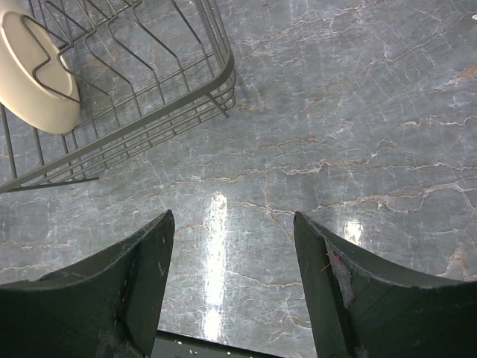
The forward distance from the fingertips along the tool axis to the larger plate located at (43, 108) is 15.2 centimeters.
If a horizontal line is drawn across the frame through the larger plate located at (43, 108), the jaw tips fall below it.
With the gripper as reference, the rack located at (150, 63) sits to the left.
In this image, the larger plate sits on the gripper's left.
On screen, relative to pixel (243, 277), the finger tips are higher.
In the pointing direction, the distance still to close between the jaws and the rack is 25.0 centimeters.
